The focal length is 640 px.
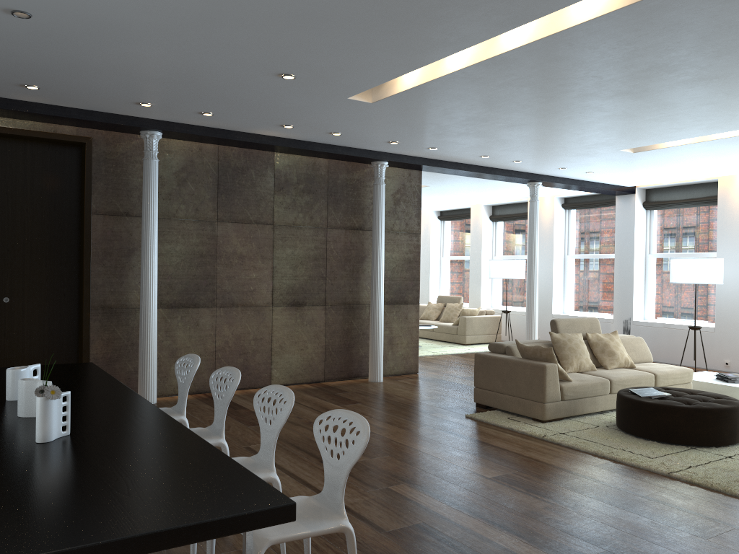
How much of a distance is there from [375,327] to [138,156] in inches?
140

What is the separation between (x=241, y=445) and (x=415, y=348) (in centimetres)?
423

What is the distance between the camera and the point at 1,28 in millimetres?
4181

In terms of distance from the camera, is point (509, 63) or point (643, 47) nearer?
point (643, 47)

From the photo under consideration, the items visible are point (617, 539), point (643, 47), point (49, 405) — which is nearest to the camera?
point (49, 405)

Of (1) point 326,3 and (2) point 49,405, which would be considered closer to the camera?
(2) point 49,405

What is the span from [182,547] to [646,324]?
9.58 m

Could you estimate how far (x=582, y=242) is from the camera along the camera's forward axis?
41.2ft

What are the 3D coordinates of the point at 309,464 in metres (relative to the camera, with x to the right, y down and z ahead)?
(-0.45, 1.40, 4.77)

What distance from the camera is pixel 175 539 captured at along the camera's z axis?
178 centimetres

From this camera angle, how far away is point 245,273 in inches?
303

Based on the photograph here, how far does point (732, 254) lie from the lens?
9.79 meters

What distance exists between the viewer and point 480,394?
6.87 metres

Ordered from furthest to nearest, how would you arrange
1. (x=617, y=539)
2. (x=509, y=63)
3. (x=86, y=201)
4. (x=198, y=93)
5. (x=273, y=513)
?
(x=86, y=201)
(x=198, y=93)
(x=509, y=63)
(x=617, y=539)
(x=273, y=513)

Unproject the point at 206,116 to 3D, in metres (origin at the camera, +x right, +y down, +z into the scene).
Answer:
(-1.65, -1.63, 6.50)

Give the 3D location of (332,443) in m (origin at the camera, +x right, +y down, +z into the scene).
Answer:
(-0.16, 0.72, 2.76)

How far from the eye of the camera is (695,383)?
785 cm

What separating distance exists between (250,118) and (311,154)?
146 cm

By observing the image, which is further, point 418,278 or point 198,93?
point 418,278

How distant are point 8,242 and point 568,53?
221 inches

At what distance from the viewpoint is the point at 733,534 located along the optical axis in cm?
361

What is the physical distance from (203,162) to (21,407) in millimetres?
4778

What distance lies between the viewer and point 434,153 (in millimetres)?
8274
